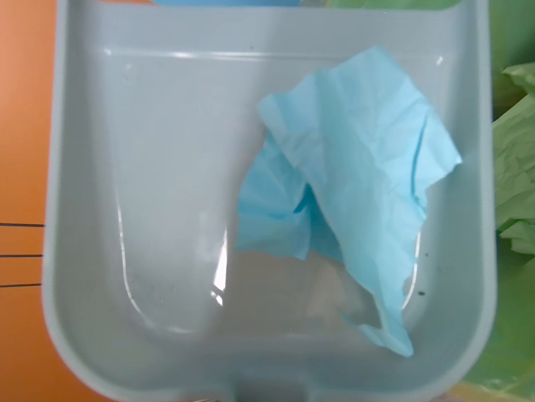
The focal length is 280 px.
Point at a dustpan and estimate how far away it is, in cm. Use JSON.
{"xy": [177, 65], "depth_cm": 9.3}
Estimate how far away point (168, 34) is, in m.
0.092
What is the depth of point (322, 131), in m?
0.087
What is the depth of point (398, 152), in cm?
8.5
